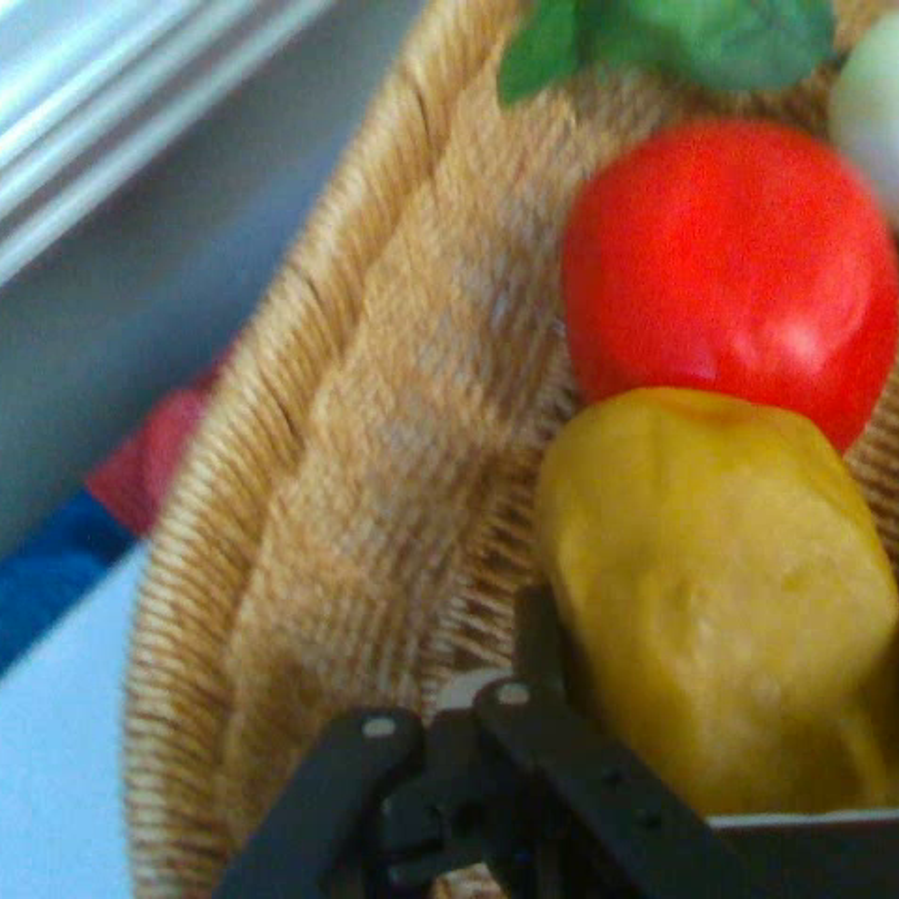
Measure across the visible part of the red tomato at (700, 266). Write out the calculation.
Physical span ≈ 6.9 cm
Endpoints: (564, 240), (898, 305)
Apparent span = √((898 − 564)² + (305 − 240)²) = 340 px
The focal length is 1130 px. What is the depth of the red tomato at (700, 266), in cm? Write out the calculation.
Depth = focal length × physical span ÷ apparent span = 1130 × 6.9 ÷ 340 = 22.9 cm
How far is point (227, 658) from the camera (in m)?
0.21
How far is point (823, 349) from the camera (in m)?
0.22
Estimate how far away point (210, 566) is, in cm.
20.3
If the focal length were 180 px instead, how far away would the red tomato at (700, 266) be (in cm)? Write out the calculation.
Depth = focal length × physical span ÷ apparent span = 180 × 6.9 ÷ 340 = 3.7 cm
